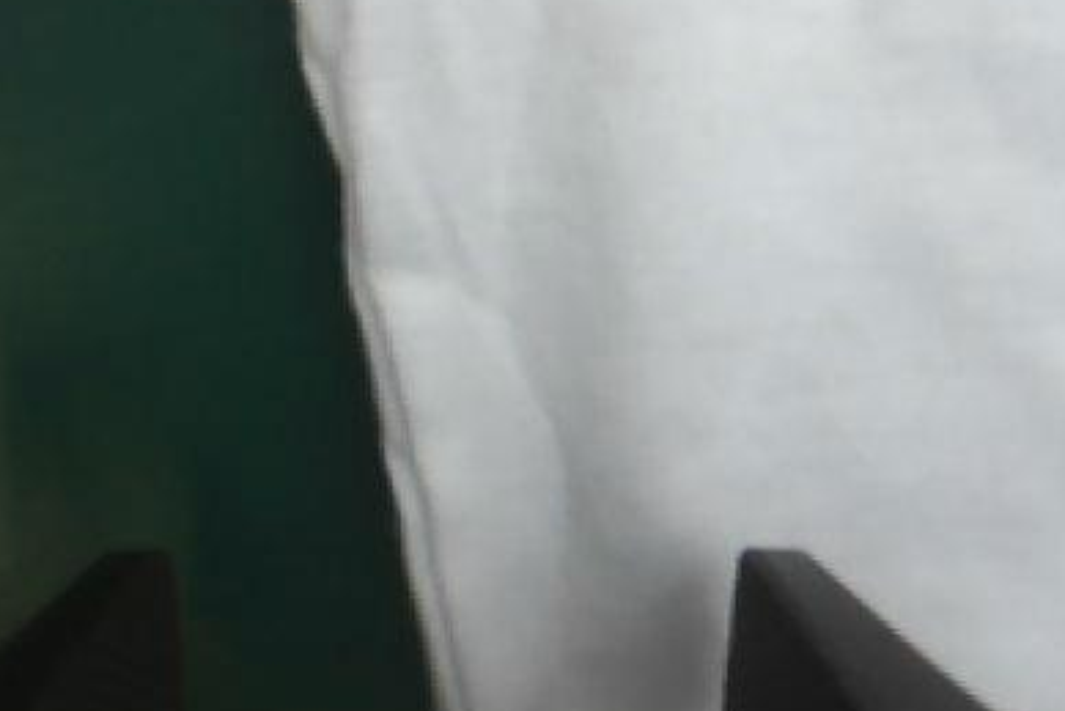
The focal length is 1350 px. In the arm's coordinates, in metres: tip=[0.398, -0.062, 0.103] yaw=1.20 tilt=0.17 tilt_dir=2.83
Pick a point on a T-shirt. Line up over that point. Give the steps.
T-shirt: at (824, 83)
Where the gripper would land: (466, 567)
Gap right in the image ≈ 0.035 m
Gap up in the image ≈ 0.047 m
Image right, in the arm's axes = (cos(yaw), sin(yaw)) = (cos(1.20), sin(1.20)) = (0.362, 0.932)
Image up, in the arm's axes = (-sin(yaw), cos(yaw)) = (-0.932, 0.362)
Move = gap right × image right + gap up × image up = 0.035 × (0.362, 0.932) + 0.047 × (-0.932, 0.362) = (-0.031, 0.050) m
Target = tip + move = (0.398, -0.062) + (-0.031, 0.050) = (0.367, -0.012) m
Distance to move = √((-0.031)² + 0.050²) = 0.059 m
Lined up to begin with (within 0.02 m)? 0.059 ≥ 0.02, so no
